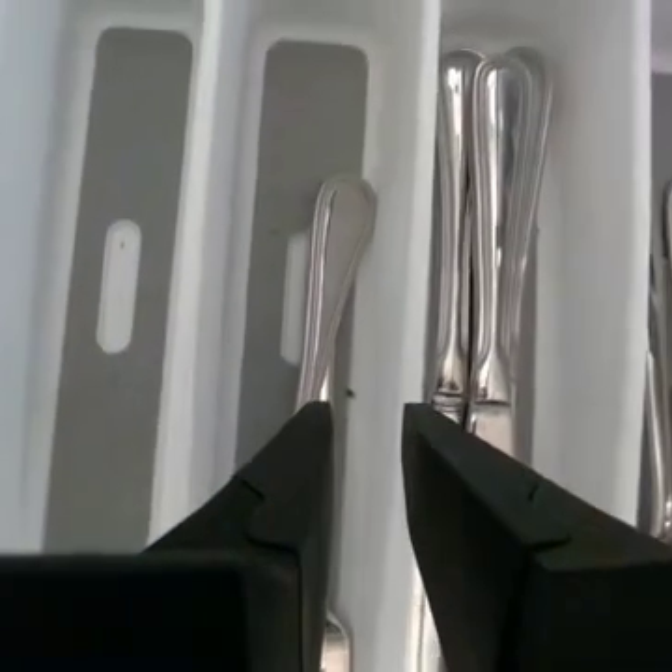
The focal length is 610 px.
### What is the Euclidean distance from the gripper fingertips to the slim silver utensil at (346, 202)?
A) 20.9 centimeters
B) 10.9 centimeters
B

